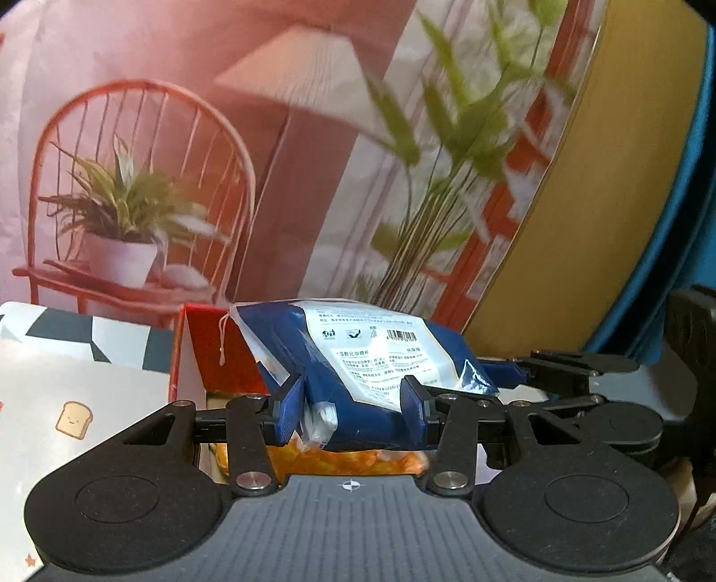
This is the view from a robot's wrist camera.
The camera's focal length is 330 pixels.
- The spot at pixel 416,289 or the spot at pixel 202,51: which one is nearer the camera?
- The spot at pixel 202,51 is in front.
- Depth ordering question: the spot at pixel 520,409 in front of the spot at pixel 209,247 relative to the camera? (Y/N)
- Y.
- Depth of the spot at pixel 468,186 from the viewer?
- That's 20.5 in.
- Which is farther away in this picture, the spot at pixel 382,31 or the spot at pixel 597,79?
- The spot at pixel 597,79 is farther.
